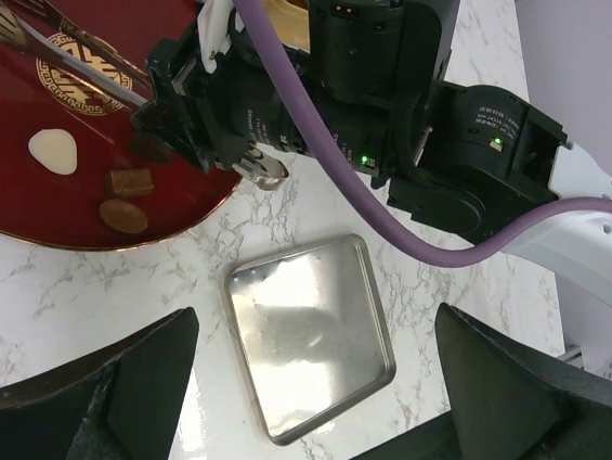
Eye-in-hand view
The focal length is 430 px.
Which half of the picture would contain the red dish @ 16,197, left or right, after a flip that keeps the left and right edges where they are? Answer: left
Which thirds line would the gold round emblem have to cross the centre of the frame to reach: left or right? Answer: right
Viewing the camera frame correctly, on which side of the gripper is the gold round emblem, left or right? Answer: left
